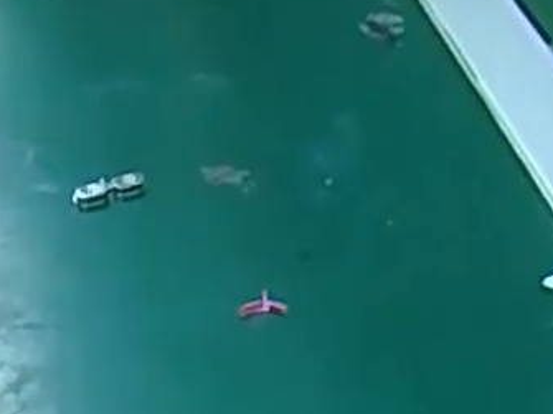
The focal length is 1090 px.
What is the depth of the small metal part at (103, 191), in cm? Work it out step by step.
Endpoints: (71, 202), (144, 179)
Physical size ≈ 2.6 cm
Apparent size = √((144 − 71)² + (202 − 179)²) = 77 px
Depth = focal length × physical size / apparent size = 1090 × 2.6 / 77 = 36.8 cm
